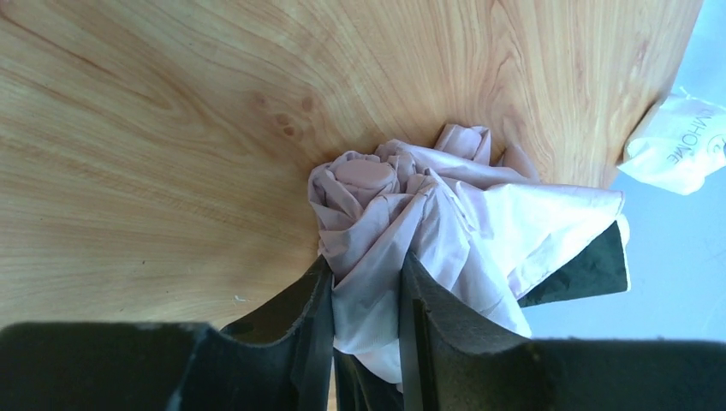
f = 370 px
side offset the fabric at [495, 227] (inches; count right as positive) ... 2.3
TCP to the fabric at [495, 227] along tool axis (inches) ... 0.8
